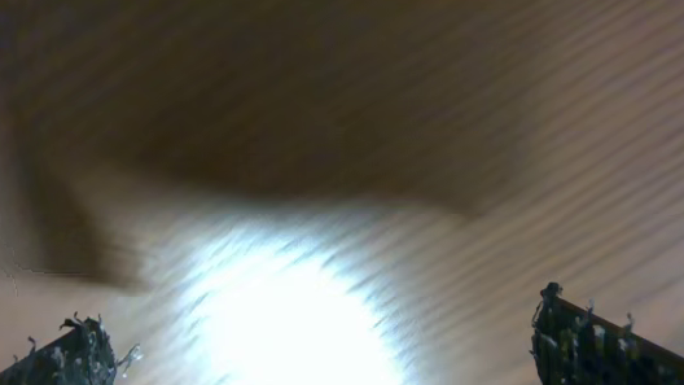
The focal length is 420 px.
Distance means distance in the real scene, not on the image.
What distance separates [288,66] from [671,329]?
0.545 ft

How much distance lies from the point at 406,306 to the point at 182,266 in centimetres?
7.0

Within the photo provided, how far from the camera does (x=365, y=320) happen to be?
133 mm

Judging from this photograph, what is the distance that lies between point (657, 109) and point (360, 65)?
0.311 feet

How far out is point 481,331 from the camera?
0.471 ft

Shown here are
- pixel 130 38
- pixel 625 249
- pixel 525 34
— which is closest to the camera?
pixel 130 38

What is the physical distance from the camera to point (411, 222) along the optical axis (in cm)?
12.8

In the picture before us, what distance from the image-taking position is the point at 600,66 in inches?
5.04

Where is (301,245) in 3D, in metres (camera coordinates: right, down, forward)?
(-0.012, 0.015, 0.122)

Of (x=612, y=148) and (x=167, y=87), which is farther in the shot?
(x=612, y=148)

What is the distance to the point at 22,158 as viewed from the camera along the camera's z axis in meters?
0.100

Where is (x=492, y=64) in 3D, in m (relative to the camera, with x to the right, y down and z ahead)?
(0.042, -0.036, 0.120)

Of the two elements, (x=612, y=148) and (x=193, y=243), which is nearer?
(x=193, y=243)

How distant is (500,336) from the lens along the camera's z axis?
0.146 metres

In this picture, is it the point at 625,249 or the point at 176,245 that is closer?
the point at 176,245

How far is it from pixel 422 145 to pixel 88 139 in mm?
90

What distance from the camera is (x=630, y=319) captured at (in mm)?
156

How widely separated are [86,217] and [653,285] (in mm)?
185

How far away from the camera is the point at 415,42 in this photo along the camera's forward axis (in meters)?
0.114

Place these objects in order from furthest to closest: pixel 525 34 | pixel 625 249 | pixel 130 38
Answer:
pixel 625 249 → pixel 525 34 → pixel 130 38

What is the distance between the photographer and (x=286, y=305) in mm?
126

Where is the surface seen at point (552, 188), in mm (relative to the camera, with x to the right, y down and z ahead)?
(65, -1, 135)

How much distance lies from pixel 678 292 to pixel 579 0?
11.0 centimetres
